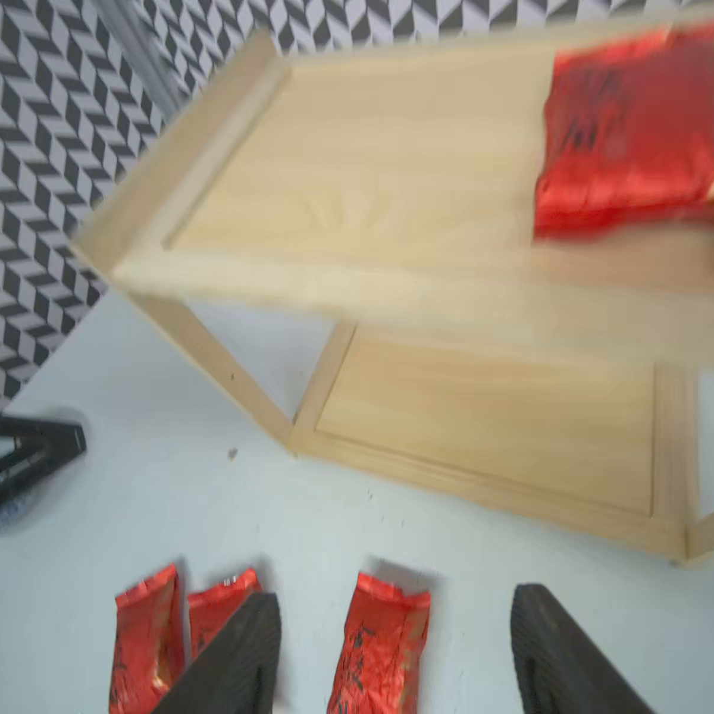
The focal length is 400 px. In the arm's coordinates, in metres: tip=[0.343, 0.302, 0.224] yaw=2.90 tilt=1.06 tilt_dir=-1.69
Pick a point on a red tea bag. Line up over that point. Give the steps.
Red tea bag: at (386, 623)
Spot straight below the gripper: (435, 633)
Gap right in the picture ≈ -0.030 m
Gap up in the picture ≈ 0.005 m
Picture right, in the arm's axes = (cos(yaw), sin(yaw)) = (cos(2.90), sin(2.90)) = (-0.971, 0.239)
Picture up, in the arm's axes = (-sin(yaw), cos(yaw)) = (-0.239, -0.971)
Move = gap right × picture right + gap up × picture up = -0.030 × (-0.971, 0.239) + 0.005 × (-0.239, -0.971) = (0.028, -0.012) m
Goal = tip + move = (0.343, 0.302) + (0.028, -0.012) = (0.371, 0.290) m
Length of the move = √(0.028² + (-0.012)²) = 0.030 m
Lined up before the move (within 0.02 m)? 0.030 ≥ 0.02, so no
